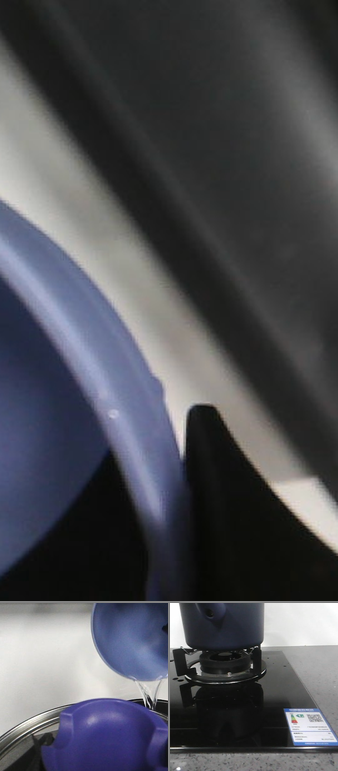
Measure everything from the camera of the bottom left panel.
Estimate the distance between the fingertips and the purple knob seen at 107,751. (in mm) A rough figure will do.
6 mm
